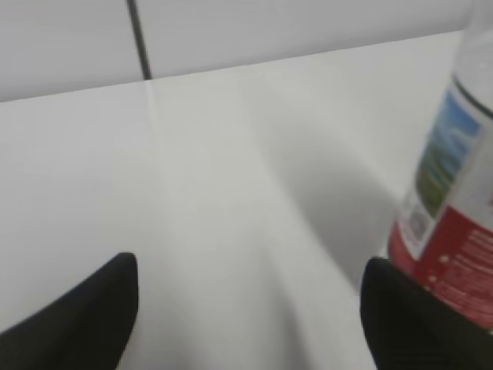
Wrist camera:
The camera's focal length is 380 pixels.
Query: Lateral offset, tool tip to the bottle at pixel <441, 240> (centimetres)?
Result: Should be 6.3 cm to the right.
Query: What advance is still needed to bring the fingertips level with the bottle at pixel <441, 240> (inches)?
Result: 0.5 in along the approach axis.
